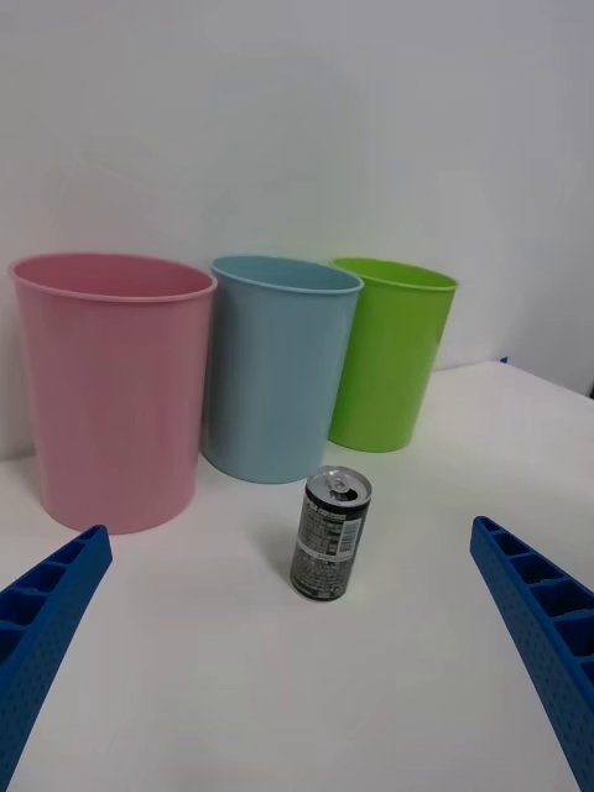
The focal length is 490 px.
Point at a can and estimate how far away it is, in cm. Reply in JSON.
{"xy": [334, 510], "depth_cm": 36.4}
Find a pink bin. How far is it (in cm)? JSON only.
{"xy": [116, 373], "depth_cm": 37.4}
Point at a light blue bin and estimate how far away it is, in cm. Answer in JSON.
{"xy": [277, 348], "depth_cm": 47.6}
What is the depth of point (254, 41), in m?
0.495
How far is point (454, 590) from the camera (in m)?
0.431
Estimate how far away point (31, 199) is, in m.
0.437
